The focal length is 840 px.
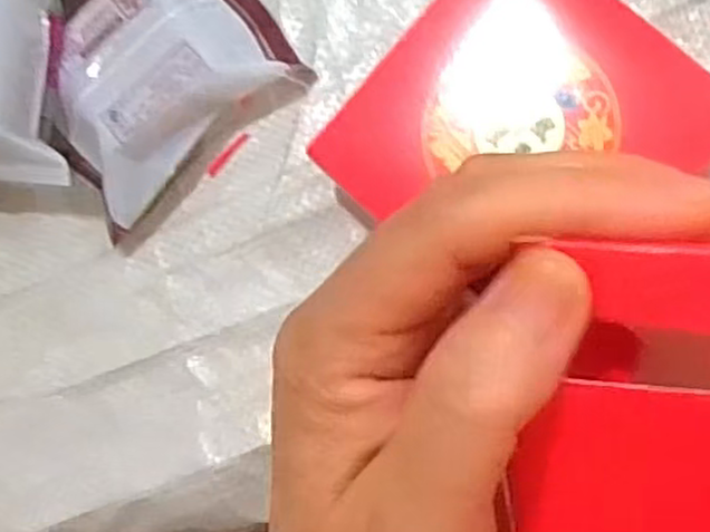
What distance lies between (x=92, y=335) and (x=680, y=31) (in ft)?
1.03

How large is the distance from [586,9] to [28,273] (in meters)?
0.30

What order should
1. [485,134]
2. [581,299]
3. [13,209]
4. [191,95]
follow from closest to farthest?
[581,299]
[485,134]
[191,95]
[13,209]

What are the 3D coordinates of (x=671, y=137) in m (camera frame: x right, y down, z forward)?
(0.124, -0.050, 0.320)

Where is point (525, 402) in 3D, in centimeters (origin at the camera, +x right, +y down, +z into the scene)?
(2.9, 2.3, 14.1)

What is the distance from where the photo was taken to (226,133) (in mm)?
423

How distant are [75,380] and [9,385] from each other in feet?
0.11

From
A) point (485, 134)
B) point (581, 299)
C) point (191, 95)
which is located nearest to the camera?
point (581, 299)

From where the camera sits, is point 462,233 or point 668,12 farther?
point 668,12

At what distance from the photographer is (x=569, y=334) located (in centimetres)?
14.2

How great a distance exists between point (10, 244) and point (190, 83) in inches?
5.33

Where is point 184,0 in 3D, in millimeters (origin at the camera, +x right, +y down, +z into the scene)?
(-76, -122, 405)

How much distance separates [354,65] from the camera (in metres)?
0.41

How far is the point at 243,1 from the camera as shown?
0.41 metres

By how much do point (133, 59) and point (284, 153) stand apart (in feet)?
0.26

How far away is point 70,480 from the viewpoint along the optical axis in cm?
41.9

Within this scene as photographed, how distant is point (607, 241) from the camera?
0.471ft

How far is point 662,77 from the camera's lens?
1.065 feet

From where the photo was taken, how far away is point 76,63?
41.1 cm

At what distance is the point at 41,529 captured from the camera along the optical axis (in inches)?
16.49

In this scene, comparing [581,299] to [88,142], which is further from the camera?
[88,142]

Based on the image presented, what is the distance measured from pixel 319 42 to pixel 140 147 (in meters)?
0.10

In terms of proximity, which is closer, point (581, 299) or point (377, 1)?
point (581, 299)
